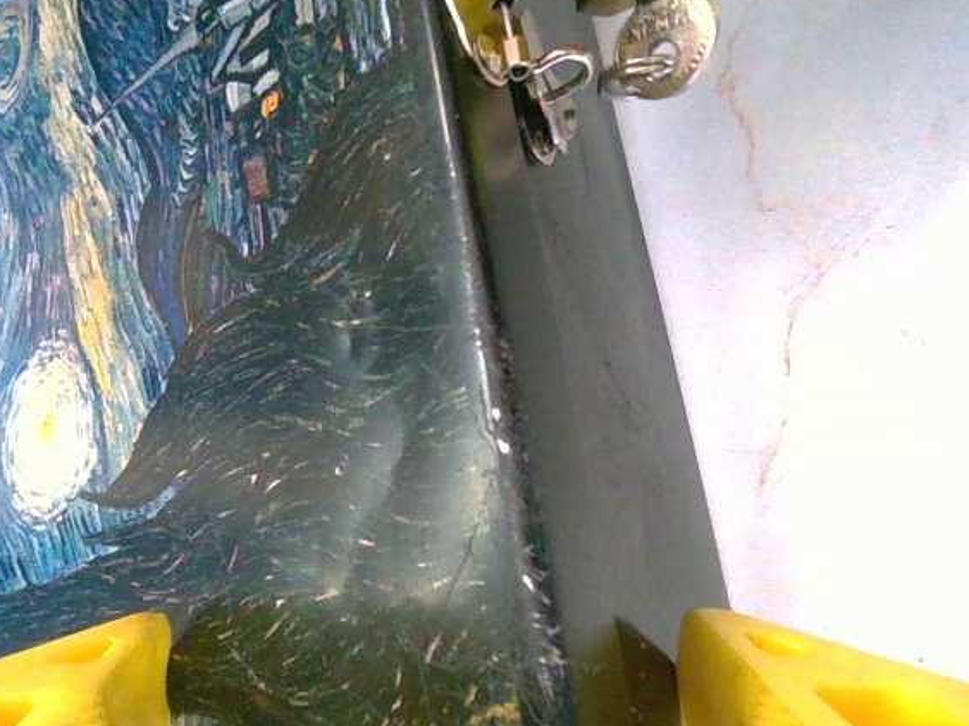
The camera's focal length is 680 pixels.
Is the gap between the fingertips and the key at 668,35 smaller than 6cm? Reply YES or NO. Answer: NO
